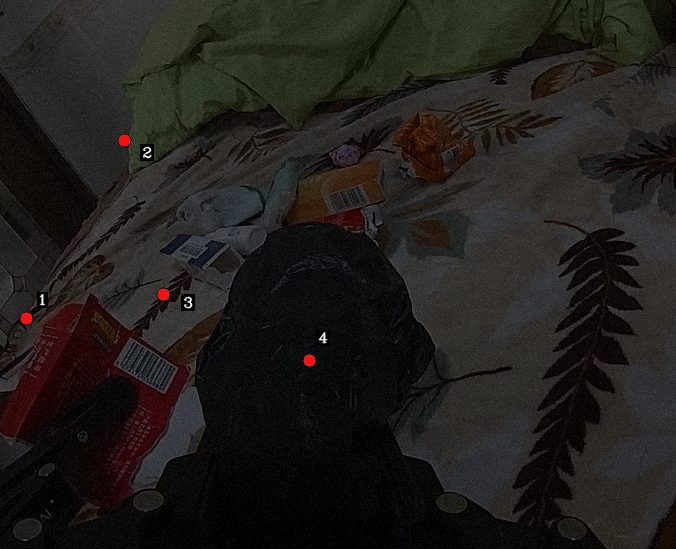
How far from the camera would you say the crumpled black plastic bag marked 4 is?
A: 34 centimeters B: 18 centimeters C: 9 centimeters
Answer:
C
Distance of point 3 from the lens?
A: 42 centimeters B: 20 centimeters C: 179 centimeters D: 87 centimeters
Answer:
A
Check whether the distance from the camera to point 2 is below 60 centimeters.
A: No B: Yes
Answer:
A
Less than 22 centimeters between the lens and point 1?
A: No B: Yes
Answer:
A
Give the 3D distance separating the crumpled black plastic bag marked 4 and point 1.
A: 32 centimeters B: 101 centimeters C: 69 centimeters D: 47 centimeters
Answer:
C
